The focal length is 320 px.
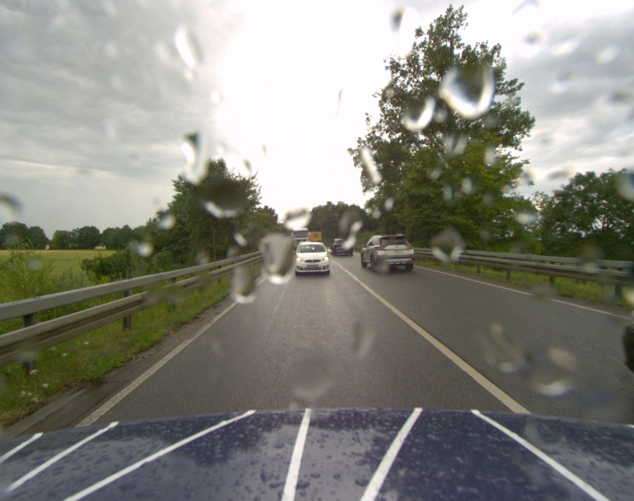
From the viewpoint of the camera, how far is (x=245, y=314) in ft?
25.0

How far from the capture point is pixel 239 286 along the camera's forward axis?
456 inches

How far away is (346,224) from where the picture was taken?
72.4 meters

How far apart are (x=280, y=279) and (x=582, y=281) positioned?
33.4 feet

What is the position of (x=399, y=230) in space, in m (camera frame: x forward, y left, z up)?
(37.80, -9.34, 2.31)

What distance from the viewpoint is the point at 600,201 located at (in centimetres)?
2968

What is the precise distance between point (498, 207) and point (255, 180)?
18369mm

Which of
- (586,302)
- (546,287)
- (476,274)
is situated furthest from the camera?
(476,274)

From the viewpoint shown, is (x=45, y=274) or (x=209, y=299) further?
(x=209, y=299)

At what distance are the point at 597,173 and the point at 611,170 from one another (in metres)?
1.36

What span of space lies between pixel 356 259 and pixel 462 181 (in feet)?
30.8

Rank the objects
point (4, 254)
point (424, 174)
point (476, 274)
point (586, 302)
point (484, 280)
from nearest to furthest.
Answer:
point (4, 254) → point (586, 302) → point (484, 280) → point (476, 274) → point (424, 174)

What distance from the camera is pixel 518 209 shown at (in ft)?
65.7

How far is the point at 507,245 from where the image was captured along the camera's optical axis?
2293cm

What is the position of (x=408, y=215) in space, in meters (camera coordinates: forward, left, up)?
(29.65, -8.23, 3.20)

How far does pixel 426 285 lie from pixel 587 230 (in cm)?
2961

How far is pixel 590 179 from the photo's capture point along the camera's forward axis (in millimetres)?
31567

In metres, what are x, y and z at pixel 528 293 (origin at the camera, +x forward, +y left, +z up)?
(9.28, -5.91, -1.21)

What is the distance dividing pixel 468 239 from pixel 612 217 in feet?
58.8

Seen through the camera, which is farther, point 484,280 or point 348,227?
point 348,227

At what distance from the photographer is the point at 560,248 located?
35341mm

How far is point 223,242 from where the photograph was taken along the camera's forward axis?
29.3m

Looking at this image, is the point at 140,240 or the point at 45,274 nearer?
the point at 45,274
